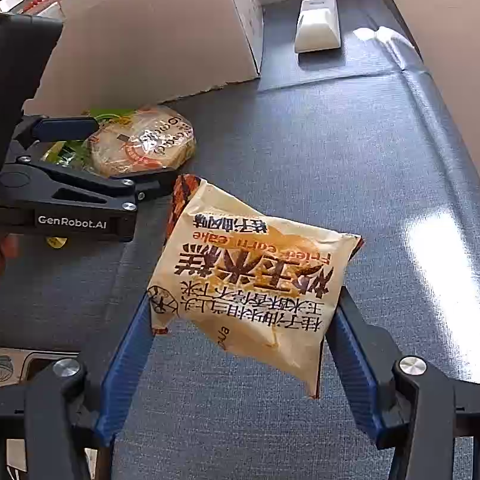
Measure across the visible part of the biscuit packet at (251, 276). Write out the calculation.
Actual size: about 4.4 cm
Edges: (225, 349), (273, 217)
Apparent size = sqrt((273 - 225)^2 + (349 - 217)^2) = 140 px
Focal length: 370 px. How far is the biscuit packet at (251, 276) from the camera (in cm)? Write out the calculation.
Depth = focal length * actual size / apparent size = 370 * 4.4 / 140 = 11.6 cm
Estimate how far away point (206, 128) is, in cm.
29.5
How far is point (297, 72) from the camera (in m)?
0.312
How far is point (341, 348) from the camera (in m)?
0.091
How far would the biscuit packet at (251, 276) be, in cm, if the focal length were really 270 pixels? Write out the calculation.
Depth = focal length * actual size / apparent size = 270 * 4.4 / 140 = 8.5 cm
